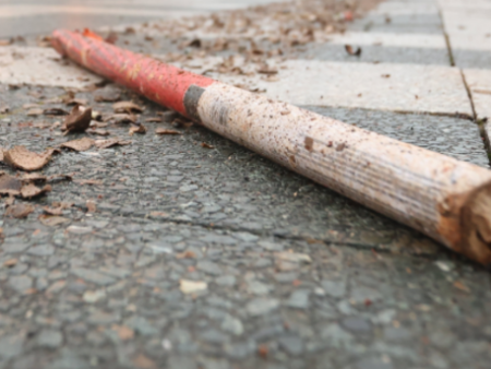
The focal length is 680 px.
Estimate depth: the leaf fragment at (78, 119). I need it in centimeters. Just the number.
56.1

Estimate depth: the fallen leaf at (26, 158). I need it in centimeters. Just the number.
50.1

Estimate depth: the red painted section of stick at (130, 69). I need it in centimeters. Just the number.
66.4

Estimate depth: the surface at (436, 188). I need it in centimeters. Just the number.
40.8

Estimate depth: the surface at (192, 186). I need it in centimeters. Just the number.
48.4

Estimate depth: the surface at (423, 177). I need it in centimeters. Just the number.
41.5

